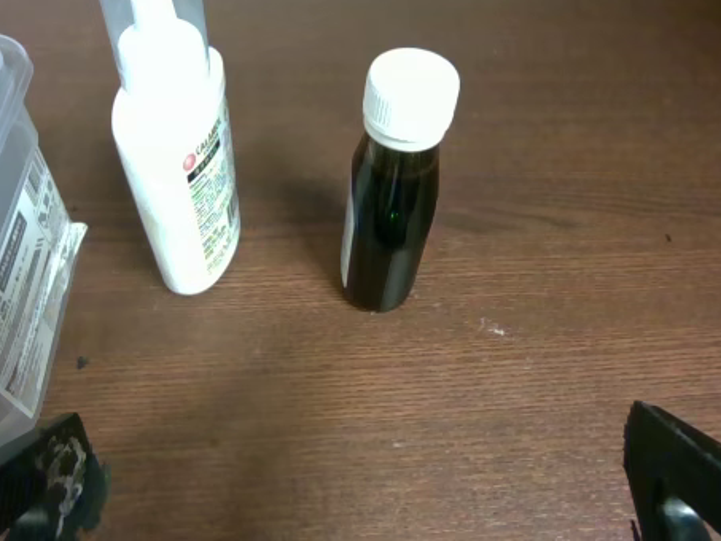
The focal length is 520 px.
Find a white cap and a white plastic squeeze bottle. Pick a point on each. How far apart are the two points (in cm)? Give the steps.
White cap: at (411, 99), depth ~ 16.1 cm
White plastic squeeze bottle: at (175, 158), depth ~ 17.4 cm
Difference across the image ~ 7.9 cm
Depth difference = 17.4 - 16.1 = 1.3 cm
Distance = sqrt(difference across the image**2 + depth difference**2) = sqrt(7.9**2 + 1.3**2) = 8.0 cm
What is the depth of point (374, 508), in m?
0.189
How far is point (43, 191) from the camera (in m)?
0.214
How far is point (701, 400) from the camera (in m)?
0.223
